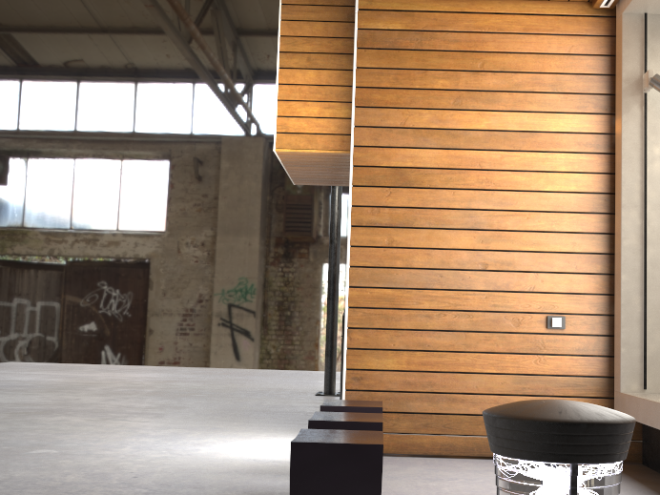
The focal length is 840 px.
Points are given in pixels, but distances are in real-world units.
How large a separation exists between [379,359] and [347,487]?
7.85 feet

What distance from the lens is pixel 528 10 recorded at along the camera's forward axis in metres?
5.64

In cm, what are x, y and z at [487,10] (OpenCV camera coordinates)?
(107, -160, 566)

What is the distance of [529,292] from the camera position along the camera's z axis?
548 centimetres

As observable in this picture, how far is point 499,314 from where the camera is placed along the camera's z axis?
546 cm

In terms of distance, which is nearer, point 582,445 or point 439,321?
point 582,445

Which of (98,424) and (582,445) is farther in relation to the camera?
(98,424)

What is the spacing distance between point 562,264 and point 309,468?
115 inches

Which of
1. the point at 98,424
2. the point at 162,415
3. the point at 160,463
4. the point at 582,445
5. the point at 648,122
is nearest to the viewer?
the point at 582,445

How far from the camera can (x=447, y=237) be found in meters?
5.53

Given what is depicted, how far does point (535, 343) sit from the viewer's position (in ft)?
17.8

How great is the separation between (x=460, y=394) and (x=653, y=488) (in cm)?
137

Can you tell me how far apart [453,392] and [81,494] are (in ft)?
7.92

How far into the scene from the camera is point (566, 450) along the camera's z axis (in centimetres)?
137

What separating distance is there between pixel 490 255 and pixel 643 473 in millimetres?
1638

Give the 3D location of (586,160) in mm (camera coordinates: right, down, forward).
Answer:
(1700, -577, 5520)

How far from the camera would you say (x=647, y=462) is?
5.21 metres

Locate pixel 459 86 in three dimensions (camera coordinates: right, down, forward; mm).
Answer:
(866, -1079, 5621)

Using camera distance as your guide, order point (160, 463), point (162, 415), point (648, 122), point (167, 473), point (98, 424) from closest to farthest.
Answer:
point (167, 473) → point (160, 463) → point (648, 122) → point (98, 424) → point (162, 415)

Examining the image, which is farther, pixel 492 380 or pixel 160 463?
pixel 492 380

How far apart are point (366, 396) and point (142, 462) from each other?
1.44 meters

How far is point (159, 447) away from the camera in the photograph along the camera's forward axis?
560 centimetres

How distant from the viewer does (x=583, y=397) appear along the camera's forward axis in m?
5.39
